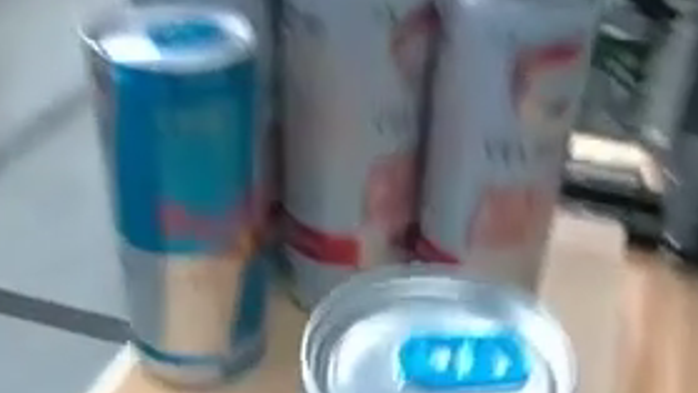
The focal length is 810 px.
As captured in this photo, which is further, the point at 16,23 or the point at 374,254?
the point at 16,23

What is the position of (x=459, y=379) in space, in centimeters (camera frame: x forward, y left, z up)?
(14.8, -2.1, -3.4)

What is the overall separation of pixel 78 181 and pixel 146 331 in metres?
2.067

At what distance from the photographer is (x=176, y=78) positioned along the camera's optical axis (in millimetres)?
256

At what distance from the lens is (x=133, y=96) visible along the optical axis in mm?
258

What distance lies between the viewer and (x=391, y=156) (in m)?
0.312

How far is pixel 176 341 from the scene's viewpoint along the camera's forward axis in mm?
308

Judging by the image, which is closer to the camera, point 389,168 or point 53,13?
point 389,168

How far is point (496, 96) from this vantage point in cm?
28.4

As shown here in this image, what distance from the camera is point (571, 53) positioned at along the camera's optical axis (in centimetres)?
27.9

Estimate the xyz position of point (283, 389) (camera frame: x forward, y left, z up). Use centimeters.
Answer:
(32.3, 2.5, -7.7)

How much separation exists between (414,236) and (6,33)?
3.020 m

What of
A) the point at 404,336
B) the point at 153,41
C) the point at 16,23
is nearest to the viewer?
the point at 404,336

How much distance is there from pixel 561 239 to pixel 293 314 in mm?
152

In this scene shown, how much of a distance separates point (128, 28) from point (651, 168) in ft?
1.985

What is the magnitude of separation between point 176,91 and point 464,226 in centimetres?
12.0

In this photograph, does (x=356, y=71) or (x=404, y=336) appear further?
(x=356, y=71)

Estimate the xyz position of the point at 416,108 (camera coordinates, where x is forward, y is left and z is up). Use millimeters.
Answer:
(306, -26, 32)

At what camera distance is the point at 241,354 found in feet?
1.050

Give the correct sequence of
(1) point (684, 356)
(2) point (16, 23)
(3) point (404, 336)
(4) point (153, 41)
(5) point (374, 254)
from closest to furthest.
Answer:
(3) point (404, 336)
(4) point (153, 41)
(5) point (374, 254)
(1) point (684, 356)
(2) point (16, 23)

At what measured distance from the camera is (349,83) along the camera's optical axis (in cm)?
29.6

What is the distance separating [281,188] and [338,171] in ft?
0.113

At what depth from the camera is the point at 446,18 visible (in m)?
0.287
